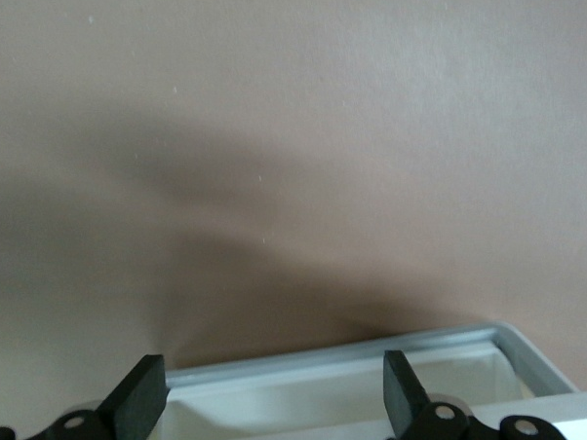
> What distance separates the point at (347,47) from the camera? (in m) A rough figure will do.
0.23
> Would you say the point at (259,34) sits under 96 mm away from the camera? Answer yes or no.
no
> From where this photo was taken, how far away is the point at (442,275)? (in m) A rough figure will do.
0.27
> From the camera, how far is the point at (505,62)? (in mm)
228
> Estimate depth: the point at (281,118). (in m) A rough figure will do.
0.24
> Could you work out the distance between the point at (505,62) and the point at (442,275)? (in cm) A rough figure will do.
15
